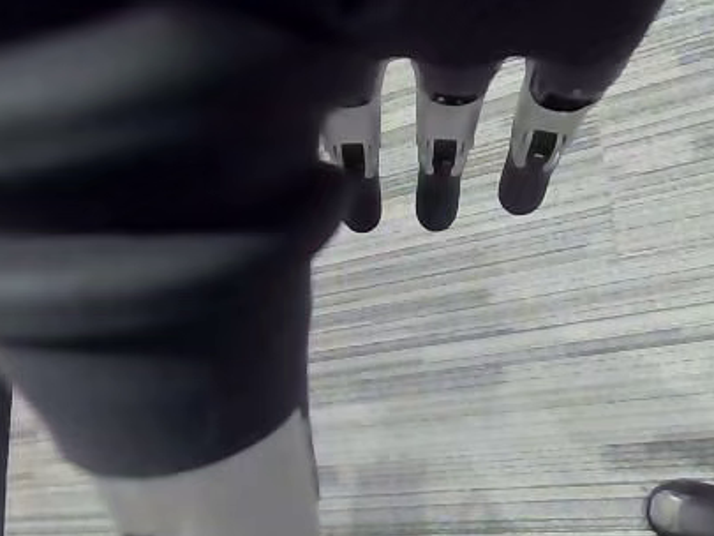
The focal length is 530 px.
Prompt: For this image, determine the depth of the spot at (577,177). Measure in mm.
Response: 627 mm

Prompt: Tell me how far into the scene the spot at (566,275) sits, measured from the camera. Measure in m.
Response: 0.597 m

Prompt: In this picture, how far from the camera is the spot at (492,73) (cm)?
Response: 12.7 cm

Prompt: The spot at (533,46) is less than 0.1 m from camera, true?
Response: Yes

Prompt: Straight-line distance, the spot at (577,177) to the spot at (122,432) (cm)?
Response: 65.7 cm

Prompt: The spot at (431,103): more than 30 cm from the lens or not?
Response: No

